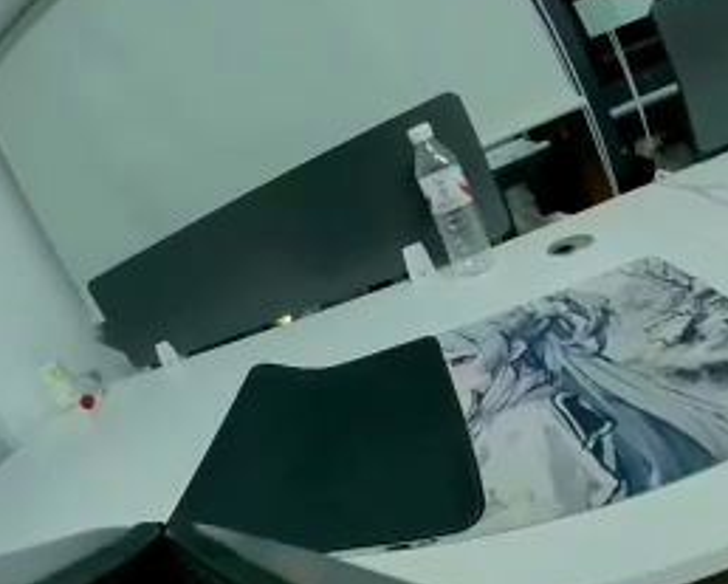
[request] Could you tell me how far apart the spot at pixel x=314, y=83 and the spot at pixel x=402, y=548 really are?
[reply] About 81.3 cm.
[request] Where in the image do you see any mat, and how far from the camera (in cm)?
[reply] x=354, y=441, 39.7 cm
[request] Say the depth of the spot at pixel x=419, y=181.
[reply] The camera is 65.0 cm from the spot at pixel x=419, y=181.
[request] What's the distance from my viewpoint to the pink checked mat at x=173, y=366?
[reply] I can't spot any pink checked mat.
